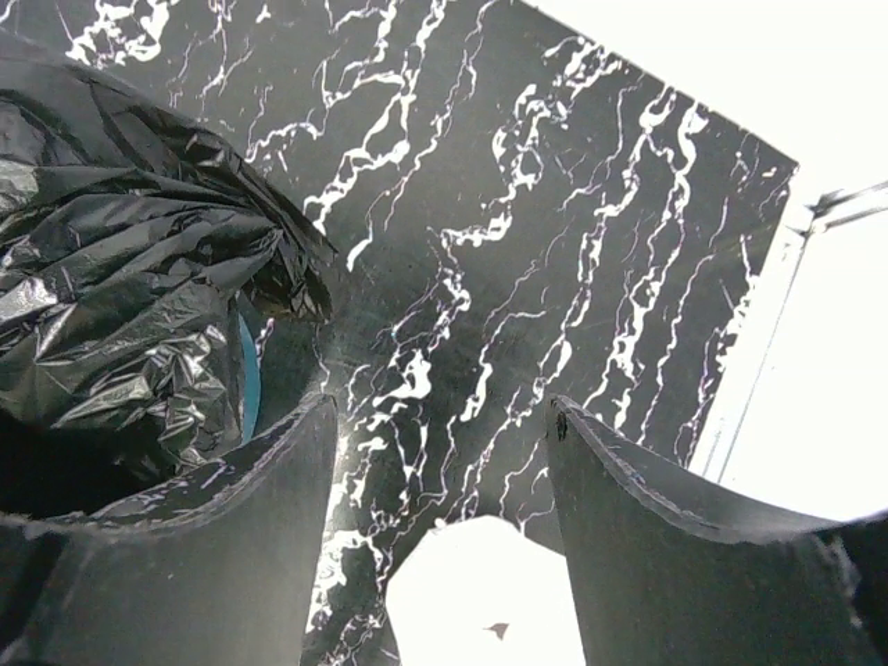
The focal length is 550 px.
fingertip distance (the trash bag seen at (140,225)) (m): 0.109
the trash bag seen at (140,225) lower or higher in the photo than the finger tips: higher
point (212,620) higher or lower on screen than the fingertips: lower
